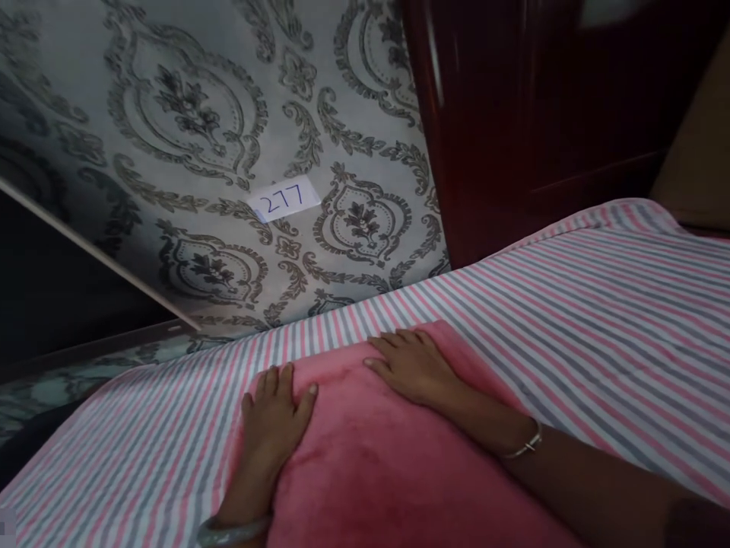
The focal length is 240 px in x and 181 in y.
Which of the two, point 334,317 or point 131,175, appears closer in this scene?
point 131,175

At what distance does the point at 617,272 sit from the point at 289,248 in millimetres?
650

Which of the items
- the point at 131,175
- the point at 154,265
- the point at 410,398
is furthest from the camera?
the point at 154,265

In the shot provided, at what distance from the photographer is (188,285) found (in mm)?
517

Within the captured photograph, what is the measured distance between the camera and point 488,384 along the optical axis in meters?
0.311

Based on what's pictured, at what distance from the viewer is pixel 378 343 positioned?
39.9 centimetres

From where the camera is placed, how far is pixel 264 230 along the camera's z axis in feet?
1.600

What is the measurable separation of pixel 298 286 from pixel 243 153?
0.363 meters

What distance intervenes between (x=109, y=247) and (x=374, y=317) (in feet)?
1.827

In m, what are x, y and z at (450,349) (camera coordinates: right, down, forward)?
(0.120, 0.140, 0.355)

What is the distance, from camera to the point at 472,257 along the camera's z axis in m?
0.647

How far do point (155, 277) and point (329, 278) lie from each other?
14.85 inches

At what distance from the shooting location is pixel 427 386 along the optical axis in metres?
0.302

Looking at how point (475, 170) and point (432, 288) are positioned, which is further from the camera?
point (432, 288)

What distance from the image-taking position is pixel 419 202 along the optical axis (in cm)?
53.9

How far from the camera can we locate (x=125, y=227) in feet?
1.390

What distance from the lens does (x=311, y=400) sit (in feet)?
1.116

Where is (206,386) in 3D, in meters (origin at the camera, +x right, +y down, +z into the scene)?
(-0.329, 0.306, 0.483)

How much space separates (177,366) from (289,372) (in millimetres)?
392

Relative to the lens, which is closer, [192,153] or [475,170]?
[192,153]

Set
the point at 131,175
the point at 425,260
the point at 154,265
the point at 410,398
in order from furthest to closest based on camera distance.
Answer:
the point at 425,260 > the point at 154,265 > the point at 131,175 > the point at 410,398

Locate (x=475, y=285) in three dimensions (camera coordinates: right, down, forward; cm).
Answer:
(24.1, 3.3, 55.4)

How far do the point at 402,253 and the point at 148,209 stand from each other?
0.525 metres
